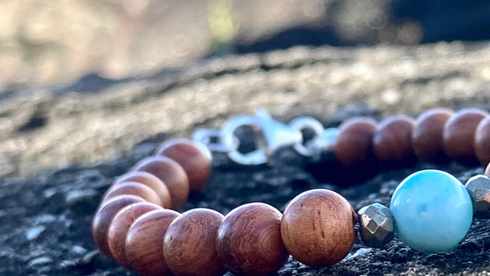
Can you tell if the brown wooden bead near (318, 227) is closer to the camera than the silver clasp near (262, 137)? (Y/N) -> Y
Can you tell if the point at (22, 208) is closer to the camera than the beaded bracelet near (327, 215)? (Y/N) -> N
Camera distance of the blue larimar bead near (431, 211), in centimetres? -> I'd say 17.4 centimetres.
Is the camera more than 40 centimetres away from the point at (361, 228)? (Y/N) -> N
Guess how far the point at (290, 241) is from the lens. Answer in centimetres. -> The point at (290, 241) sits about 17.4 centimetres away.
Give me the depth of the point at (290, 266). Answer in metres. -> I'd estimate 0.180 metres.
